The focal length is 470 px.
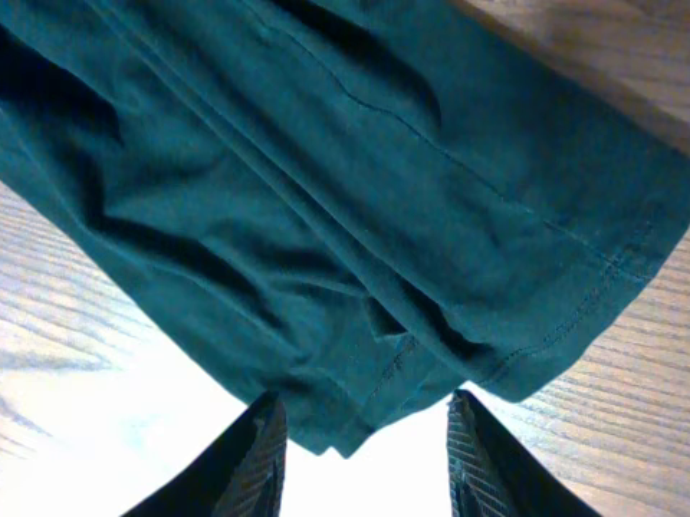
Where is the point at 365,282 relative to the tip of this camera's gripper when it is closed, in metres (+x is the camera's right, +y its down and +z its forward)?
(0.003, -0.026, 0.075)

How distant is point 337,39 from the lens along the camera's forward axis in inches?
5.63

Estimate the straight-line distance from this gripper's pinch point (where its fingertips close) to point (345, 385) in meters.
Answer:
0.100

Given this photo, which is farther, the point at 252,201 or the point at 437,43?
the point at 252,201

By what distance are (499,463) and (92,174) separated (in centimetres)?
18.0

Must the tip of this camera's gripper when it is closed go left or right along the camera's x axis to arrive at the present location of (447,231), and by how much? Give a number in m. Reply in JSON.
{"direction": "right", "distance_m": 0.031}

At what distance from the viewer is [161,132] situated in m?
0.174

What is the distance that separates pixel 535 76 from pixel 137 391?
0.221m

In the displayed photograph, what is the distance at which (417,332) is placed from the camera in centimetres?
17.0

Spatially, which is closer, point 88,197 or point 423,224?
point 423,224

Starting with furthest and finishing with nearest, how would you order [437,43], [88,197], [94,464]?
[94,464]
[88,197]
[437,43]

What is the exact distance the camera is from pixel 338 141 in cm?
15.6

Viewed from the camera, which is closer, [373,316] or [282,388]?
[373,316]

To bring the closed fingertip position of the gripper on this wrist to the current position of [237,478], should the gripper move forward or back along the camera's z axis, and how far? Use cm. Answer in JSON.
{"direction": "back", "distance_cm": 3.0}

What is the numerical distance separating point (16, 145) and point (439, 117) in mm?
166

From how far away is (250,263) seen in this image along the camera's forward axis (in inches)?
7.13

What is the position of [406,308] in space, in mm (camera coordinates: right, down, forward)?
(22, 18, 168)

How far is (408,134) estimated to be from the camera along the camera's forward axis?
0.148 meters

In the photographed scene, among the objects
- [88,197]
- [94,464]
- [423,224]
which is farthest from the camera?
[94,464]

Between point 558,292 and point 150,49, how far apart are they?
159 mm

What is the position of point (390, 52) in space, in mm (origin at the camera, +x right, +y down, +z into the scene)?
(14, -63, 142)

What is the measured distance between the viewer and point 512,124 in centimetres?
13.9

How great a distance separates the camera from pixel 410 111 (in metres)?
0.144

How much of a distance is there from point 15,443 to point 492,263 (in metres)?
0.291

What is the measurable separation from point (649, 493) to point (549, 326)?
9.0 centimetres

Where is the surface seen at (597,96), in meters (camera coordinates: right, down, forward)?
(0.074, -0.047, 0.132)

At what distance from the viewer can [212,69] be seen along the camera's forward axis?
156 millimetres
